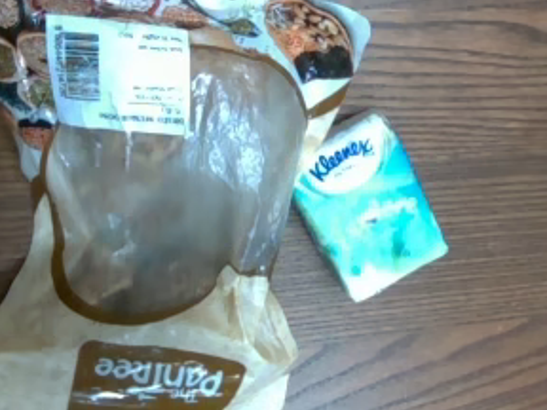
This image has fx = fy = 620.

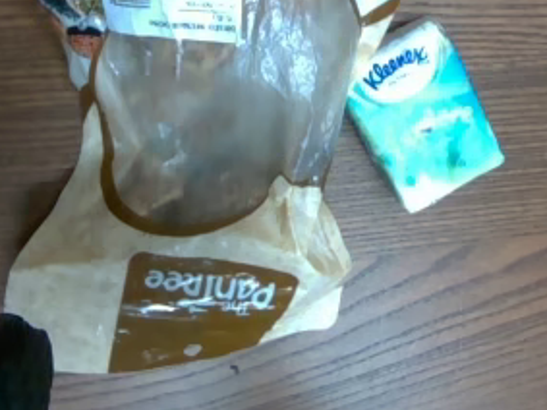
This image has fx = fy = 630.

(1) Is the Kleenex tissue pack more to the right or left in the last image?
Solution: Right.
